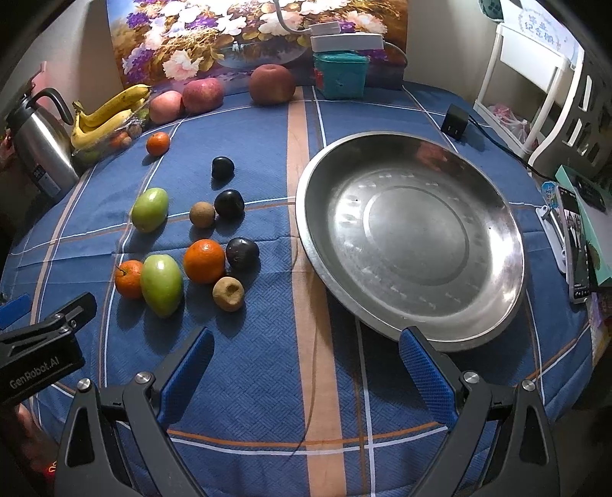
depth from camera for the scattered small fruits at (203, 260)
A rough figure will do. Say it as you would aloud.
Seventeen centimetres.

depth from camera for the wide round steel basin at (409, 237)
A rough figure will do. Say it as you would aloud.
Twenty centimetres.

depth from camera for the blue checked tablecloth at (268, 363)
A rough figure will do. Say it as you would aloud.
Sixteen centimetres.

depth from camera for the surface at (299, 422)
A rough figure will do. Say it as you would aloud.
Fourteen centimetres.

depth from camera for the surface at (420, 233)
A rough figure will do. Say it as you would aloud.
Twenty centimetres.

